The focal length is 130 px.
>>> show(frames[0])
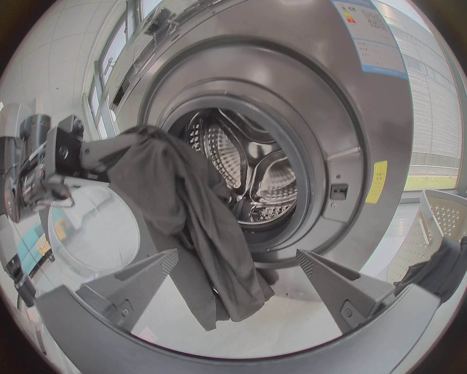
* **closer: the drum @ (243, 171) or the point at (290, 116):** The point at (290, 116)
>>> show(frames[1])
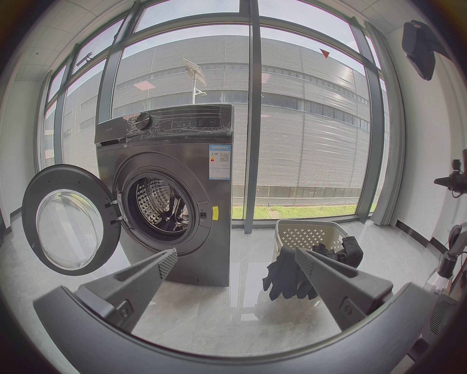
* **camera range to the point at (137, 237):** 48.6 centimeters
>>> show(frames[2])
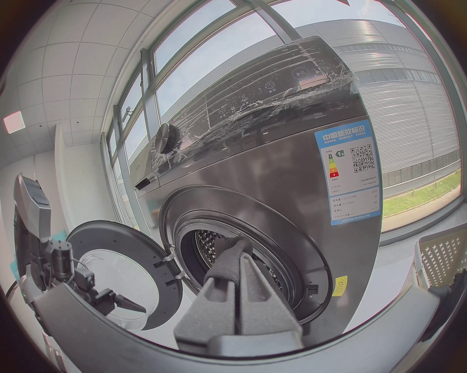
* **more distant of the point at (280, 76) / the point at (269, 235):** The point at (269, 235)
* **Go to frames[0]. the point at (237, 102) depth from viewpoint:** 13.2 centimeters
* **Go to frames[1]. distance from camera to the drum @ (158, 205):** 63.9 centimeters
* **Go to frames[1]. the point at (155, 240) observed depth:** 48.8 centimeters
